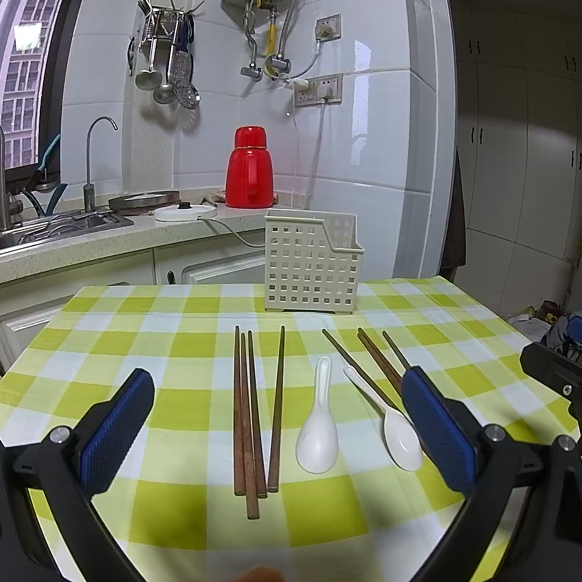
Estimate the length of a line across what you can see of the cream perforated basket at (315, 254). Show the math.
Real span ≈ 14.2 cm
Opposite edges: (265, 259), (362, 263)
Span in pixels = sqrt((362 - 265)^2 + (263 - 259)^2) = 97 px
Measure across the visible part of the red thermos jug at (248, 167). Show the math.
Real span ≈ 12.1 cm
Opposite edges: (228, 167), (272, 167)
Span in pixels = 272 - 228 = 44 px
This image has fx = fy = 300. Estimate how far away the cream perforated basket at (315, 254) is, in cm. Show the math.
Distance from the camera = focal length * real span / span in pixels = 300 * 14.2 / 97 = 43.9 cm
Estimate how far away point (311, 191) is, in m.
0.830
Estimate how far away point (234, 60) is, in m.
0.870
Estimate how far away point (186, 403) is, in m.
0.271
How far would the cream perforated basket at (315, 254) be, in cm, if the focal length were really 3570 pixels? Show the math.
Distance from the camera = focal length * real span / span in pixels = 3570 * 14.2 / 97 = 522.6 cm
